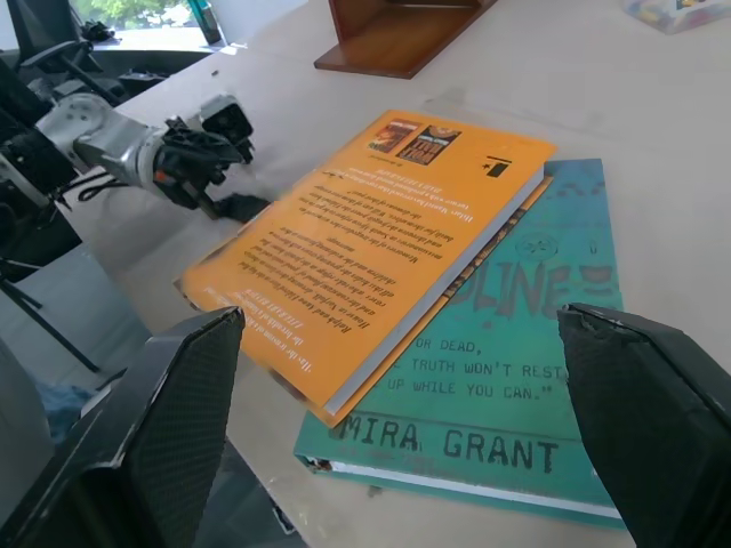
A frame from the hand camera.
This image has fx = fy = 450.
viewer distance to the book at x=377, y=240:
11.2 in
the spot at pixel x=297, y=172 vs the spot at pixel x=424, y=438 nearer camera:
The spot at pixel x=424, y=438
more remote of the spot at pixel x=344, y=95 and the spot at pixel x=351, y=233:
The spot at pixel x=344, y=95
depth reading for the spot at pixel x=310, y=285:
10.8 in
